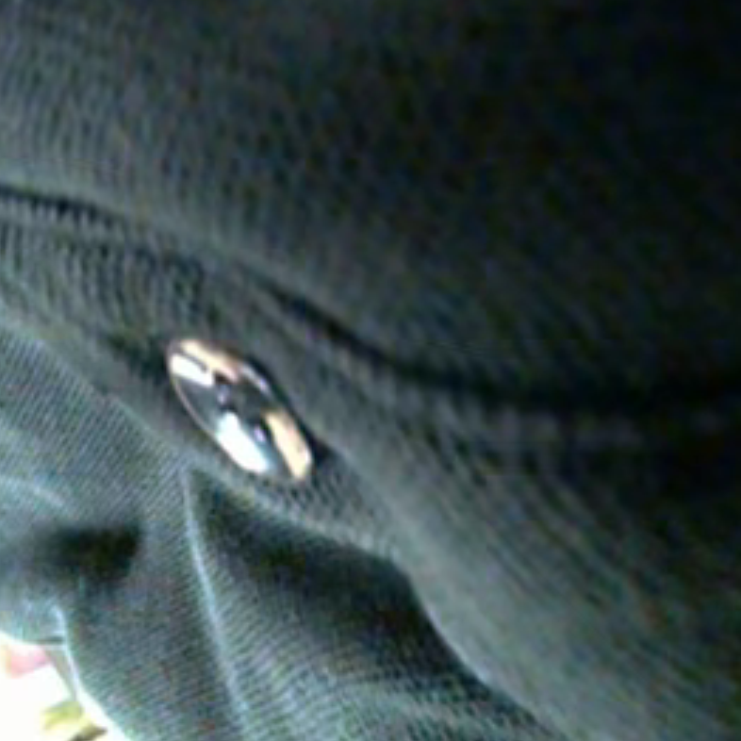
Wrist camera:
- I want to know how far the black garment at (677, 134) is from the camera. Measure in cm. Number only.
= 5.3
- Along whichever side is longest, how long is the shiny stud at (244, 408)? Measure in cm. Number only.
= 1.4
